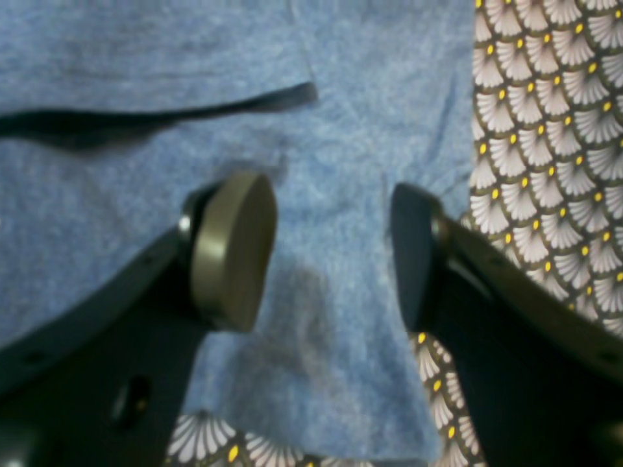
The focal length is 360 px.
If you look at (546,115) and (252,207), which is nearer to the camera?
(252,207)

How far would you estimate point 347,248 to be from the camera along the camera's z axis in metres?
0.167

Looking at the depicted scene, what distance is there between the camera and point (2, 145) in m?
0.123

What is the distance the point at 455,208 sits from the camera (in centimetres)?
19.5

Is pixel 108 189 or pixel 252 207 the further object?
pixel 108 189

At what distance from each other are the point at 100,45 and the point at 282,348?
0.138 meters

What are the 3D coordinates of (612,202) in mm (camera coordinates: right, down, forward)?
(206, -21, 234)

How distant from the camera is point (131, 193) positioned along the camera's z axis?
0.446 ft

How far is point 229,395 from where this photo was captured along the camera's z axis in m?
0.149

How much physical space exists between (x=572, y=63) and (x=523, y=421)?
269mm

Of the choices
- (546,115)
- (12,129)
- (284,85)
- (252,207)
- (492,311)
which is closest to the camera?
(492,311)

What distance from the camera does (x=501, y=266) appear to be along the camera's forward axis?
2.94 inches

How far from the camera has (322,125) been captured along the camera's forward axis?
0.167 metres

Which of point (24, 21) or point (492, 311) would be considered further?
point (24, 21)

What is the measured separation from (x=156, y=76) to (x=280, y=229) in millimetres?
78

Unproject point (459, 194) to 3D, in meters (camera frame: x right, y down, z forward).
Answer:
(0.083, -0.021, 0.195)

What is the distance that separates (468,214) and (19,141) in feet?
0.691

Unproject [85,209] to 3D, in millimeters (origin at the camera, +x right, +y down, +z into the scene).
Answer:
(-81, -8, 130)

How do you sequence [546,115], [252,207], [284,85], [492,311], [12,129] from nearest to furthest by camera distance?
[492,311] < [252,207] < [12,129] < [284,85] < [546,115]

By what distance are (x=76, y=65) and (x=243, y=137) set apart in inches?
2.48

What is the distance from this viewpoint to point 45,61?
0.420 feet

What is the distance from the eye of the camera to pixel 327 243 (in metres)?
0.163

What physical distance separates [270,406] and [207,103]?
0.128m
